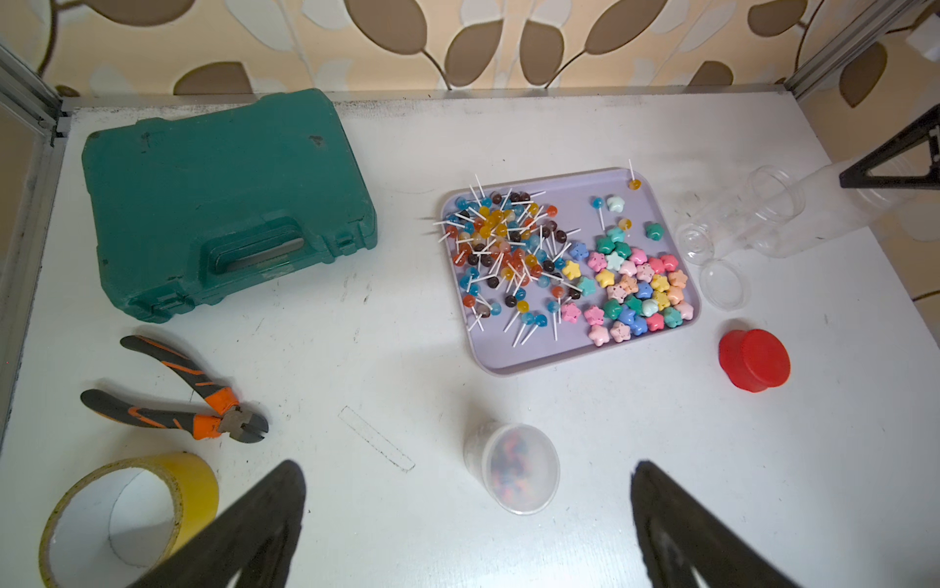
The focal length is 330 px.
toward the candies, the camera-relative depth direction for the lidded jar: farther
For the lavender tray @ column 513, row 356 to end up where the candies @ column 572, row 268 is, the camera-frame move is 76 mm to the right, 96 mm up and 31 mm forward.
The gripper backs away from the lidded jar by moving to the left.
